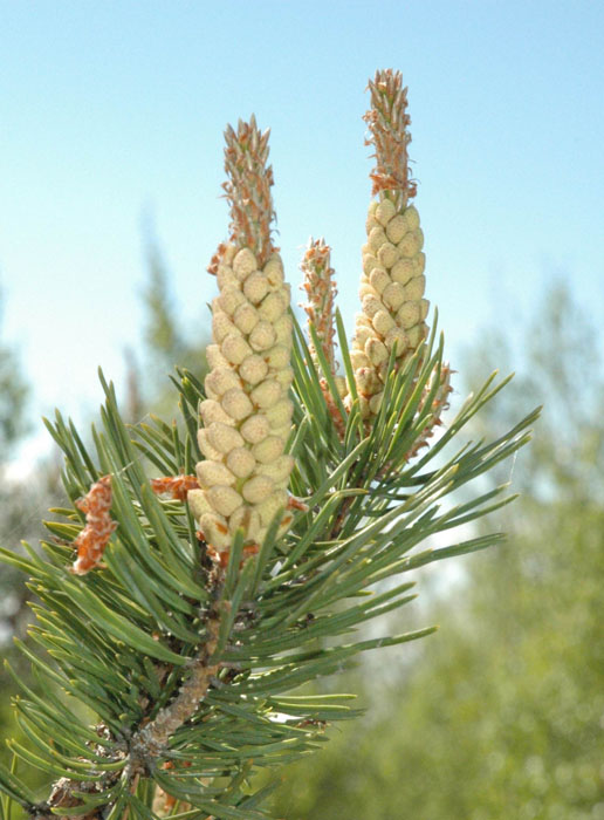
Taking depth into account, what's the distance between point column 405, row 314 and the pale yellow male cone seen at column 247, row 363?
A) 0.025 metres
B) 0.012 metres
C) 0.102 metres
D) 0.050 metres
-> D) 0.050 metres
Point column 402, row 272 and the pale yellow male cone seen at column 247, row 363: which of them is farther from the lens?
A) the pale yellow male cone seen at column 247, row 363
B) point column 402, row 272
-> B) point column 402, row 272
Depth to point column 249, row 362, please.
A) 0.390 metres
B) 0.086 metres
C) 0.183 metres
-> C) 0.183 metres
How much distance lies between point column 405, row 478 and point column 402, row 272, point to point?
A) 0.007 metres
B) 0.037 metres
C) 0.012 metres
D) 0.022 metres
-> B) 0.037 metres
Determine whether point column 405, row 314 is positioned at a distance of less than 0.1 metres from the camera.
A) Yes
B) No
-> B) No
Find the depth of point column 405, row 478.
A) 0.355 metres
B) 0.566 metres
C) 0.140 metres
D) 0.223 metres
-> D) 0.223 metres
